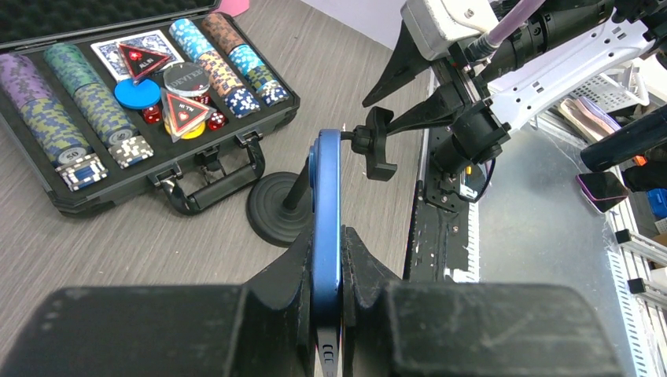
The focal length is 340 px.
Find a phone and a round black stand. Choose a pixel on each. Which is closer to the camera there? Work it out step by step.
Phone: pixel (605, 192), depth ≈ 78.2 cm
Round black stand: pixel (278, 207), depth ≈ 47.5 cm
Compare the depths: 47.5 < 78.2
Closer: round black stand
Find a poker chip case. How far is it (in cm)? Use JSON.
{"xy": [77, 23], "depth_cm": 43.7}
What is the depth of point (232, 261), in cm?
42.9
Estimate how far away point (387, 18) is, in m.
0.733
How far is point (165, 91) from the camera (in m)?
0.431
